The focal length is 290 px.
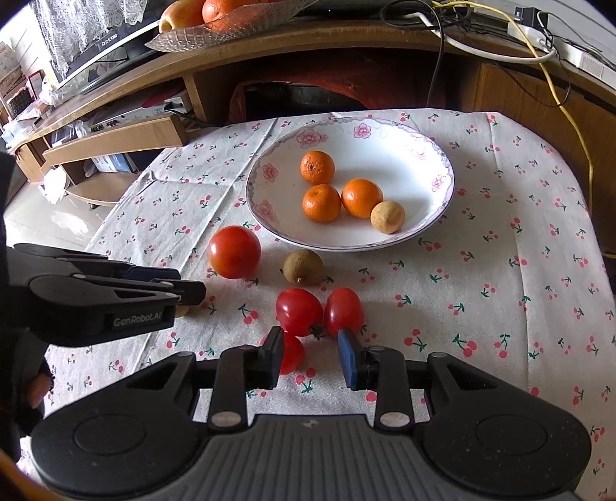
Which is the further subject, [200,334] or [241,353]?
[200,334]

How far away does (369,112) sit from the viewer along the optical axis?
0.33 m

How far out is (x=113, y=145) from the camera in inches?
17.11

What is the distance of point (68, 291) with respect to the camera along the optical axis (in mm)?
100

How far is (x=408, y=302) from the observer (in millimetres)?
198

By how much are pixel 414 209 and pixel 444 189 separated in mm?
32

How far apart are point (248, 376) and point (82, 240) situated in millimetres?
1337

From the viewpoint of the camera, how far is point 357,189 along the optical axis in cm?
21.8

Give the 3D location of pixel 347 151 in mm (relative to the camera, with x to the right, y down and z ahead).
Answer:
(40, -125, 290)

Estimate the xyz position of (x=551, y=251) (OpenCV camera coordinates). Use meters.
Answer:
(0.216, -0.015, 0.190)

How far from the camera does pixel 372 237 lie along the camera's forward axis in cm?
21.9

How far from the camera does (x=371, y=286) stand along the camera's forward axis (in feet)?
0.69

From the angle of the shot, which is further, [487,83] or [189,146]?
[189,146]

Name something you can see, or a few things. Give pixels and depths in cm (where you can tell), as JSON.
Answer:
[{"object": "large tomato", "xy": [233, 257], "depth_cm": 20.8}, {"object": "wooden TV cabinet", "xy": [346, 50]}, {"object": "power strip", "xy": [578, 53]}, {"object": "greenish longan", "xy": [302, 267], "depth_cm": 20.3}, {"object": "flowered white plate", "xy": [252, 189], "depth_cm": 24.7}, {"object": "glass fruit bowl", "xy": [216, 23]}]

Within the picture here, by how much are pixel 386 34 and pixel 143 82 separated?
0.35 m

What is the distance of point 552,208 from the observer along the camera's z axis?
211 millimetres

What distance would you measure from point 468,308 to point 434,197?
95 millimetres

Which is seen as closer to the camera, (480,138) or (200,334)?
(200,334)
